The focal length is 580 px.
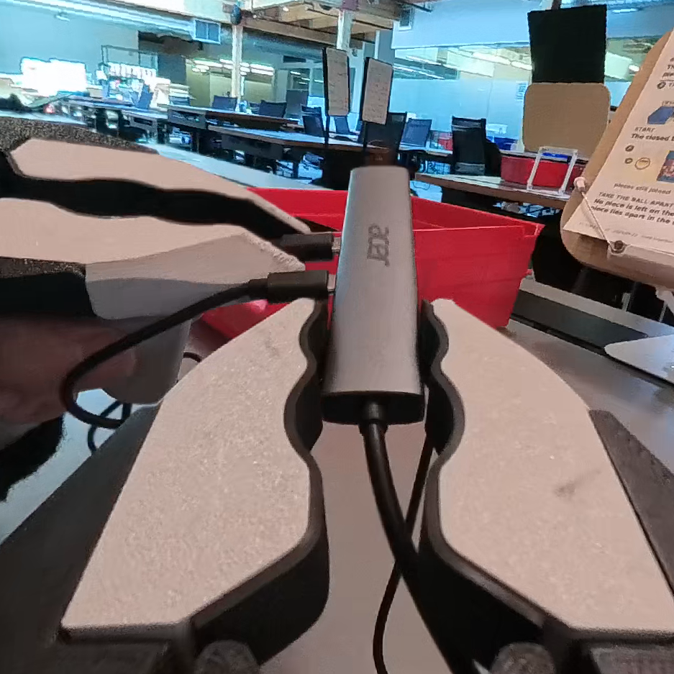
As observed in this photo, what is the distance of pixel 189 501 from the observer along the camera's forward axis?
7.9 centimetres

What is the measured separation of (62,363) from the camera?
0.165 m

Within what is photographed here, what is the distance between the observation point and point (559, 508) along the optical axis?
75 millimetres

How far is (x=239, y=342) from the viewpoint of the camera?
0.112 meters

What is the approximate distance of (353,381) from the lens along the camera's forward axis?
0.380 ft

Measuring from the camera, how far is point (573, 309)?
2.161ft

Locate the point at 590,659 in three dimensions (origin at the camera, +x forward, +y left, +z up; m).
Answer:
(0.059, -0.027, -0.034)

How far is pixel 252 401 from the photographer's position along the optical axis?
97 mm

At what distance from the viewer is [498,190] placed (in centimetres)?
211.3

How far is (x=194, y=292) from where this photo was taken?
151 mm
